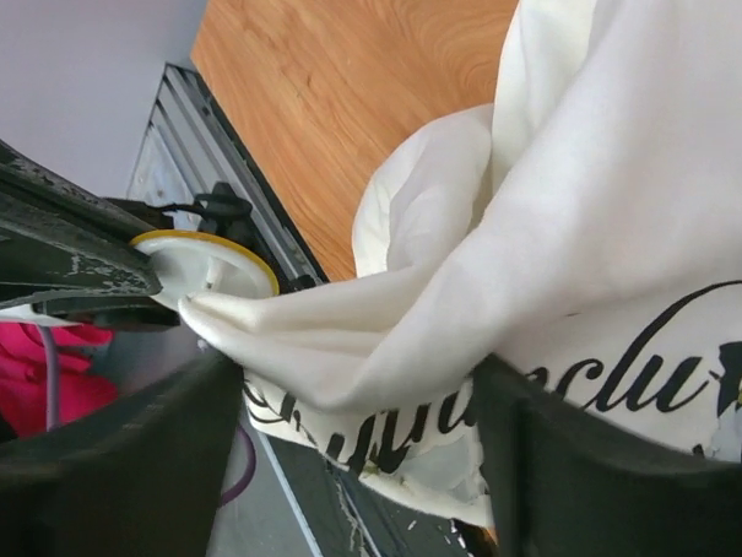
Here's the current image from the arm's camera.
The gripper must shift which way to line up with the garment near (536, 258), left or right? -> Right.
Need depth of the garment near (536, 258) from the camera. A rough figure will do. Spell it out. -> One hundred seven millimetres.
